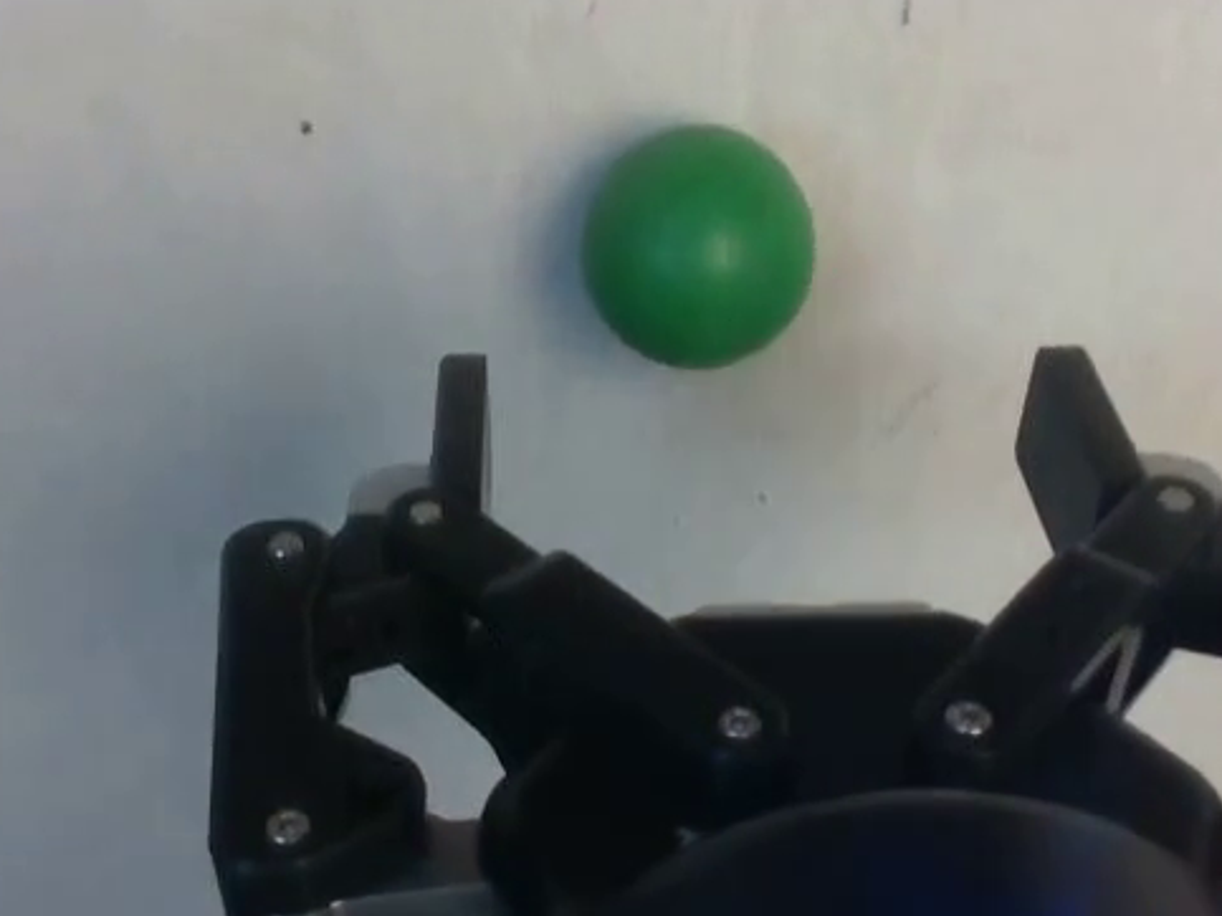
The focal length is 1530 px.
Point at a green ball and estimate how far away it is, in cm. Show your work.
Pixel: (702, 246)
Endpoints: (697, 125), (697, 368)
Apparent size = 368 − 125 = 243 px
True size ≈ 4.3 cm
Depth = focal length × true size ÷ apparent size = 1530 × 4.3 ÷ 243 = 27.1 cm
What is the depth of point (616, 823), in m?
0.139
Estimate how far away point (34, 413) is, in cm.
33.2
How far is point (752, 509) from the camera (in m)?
0.350
